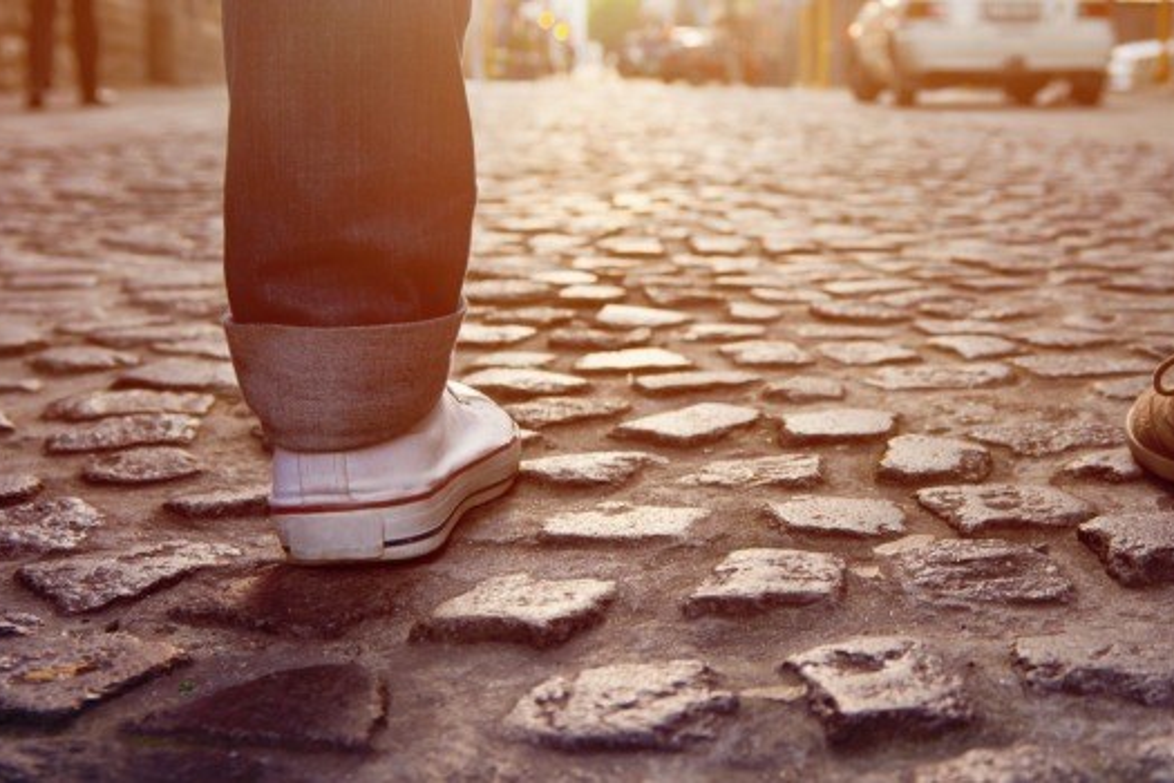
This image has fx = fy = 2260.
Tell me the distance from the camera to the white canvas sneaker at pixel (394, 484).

1.44 metres.

